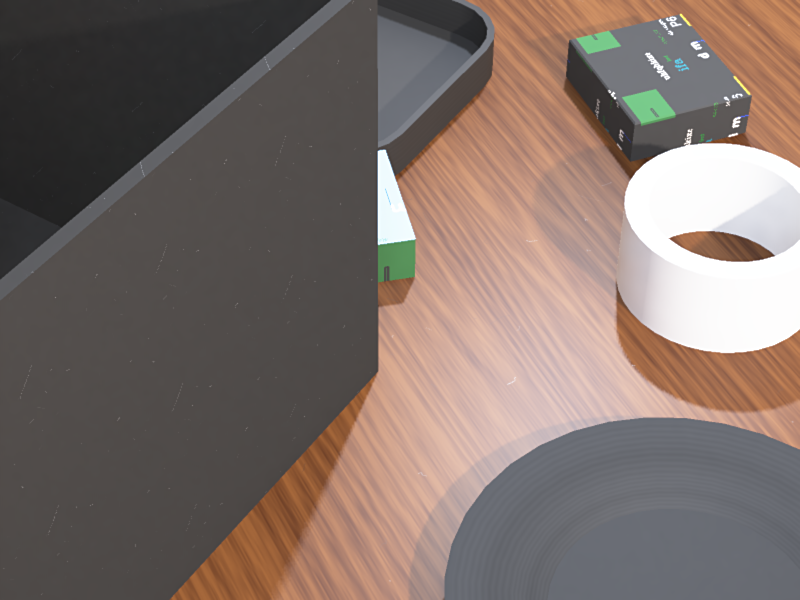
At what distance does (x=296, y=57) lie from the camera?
26.49 inches

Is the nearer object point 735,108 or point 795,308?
point 795,308

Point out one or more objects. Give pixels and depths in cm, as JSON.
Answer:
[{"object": "box", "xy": [657, 87], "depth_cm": 97.2}]

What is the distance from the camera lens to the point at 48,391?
2.023 ft

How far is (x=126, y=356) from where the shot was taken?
0.652 metres

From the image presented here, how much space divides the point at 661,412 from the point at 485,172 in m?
0.187

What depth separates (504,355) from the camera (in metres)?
0.864

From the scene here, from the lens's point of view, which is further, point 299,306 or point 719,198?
point 719,198

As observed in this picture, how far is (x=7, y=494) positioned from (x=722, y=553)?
0.315 m

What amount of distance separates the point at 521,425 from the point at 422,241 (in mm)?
133

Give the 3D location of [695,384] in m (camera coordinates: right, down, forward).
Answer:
(0.139, 0.040, 0.851)

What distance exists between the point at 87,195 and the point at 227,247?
228 millimetres

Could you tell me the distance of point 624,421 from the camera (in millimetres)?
812

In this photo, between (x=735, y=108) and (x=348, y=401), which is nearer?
(x=348, y=401)

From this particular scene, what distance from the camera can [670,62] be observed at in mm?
988

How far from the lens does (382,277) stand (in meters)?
0.897

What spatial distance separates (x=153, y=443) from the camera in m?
0.694

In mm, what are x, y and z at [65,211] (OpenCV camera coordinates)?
(-168, -44, 912)
